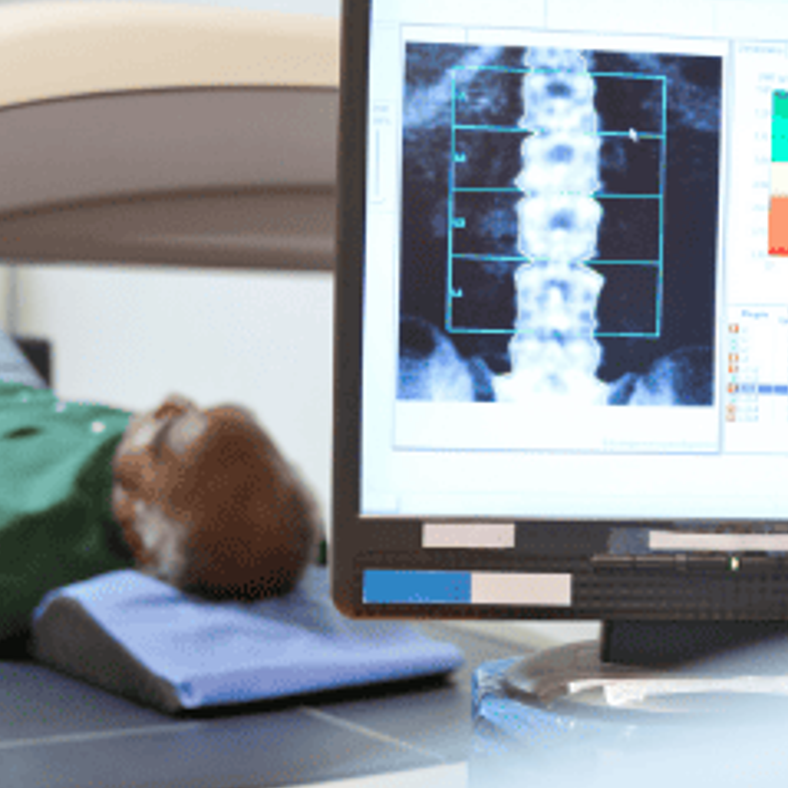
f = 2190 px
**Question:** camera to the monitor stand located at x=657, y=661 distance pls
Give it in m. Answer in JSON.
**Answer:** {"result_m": 1.459}

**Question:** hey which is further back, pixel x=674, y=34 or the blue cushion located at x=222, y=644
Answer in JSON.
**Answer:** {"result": "blue cushion located at x=222, y=644"}

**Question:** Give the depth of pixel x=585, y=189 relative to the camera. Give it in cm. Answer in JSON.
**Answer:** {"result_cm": 144.7}

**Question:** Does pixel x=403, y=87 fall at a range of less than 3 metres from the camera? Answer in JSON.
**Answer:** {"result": true}

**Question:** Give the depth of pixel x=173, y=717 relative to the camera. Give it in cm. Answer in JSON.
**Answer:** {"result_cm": 197.9}

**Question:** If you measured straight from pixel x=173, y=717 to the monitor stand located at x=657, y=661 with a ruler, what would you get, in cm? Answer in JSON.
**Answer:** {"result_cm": 63.5}

